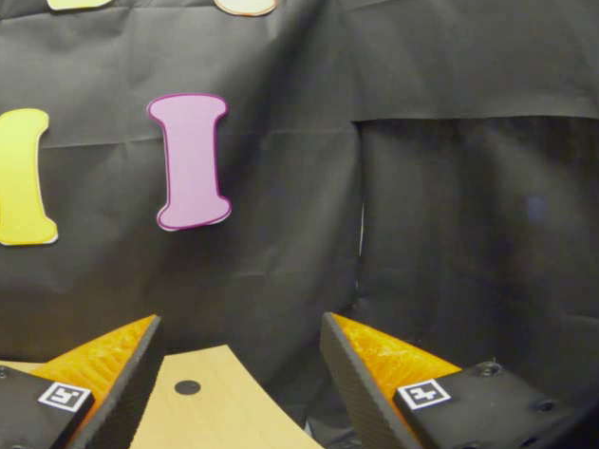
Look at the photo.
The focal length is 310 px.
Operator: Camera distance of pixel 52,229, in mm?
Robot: approximately 461 millimetres
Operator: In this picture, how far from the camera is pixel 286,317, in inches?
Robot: approximately 34 inches
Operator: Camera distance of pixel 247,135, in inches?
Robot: approximately 27 inches
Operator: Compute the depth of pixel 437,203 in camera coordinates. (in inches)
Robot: approximately 29 inches
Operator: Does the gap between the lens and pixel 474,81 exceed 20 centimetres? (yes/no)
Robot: yes
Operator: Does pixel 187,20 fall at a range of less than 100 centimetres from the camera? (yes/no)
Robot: yes
